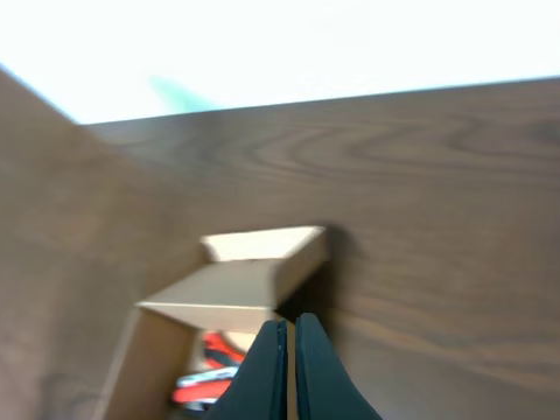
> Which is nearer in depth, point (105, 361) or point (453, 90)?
point (453, 90)
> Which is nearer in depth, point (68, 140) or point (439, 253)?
point (439, 253)
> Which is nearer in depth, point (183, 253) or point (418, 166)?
point (418, 166)
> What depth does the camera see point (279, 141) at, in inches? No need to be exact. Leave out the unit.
25
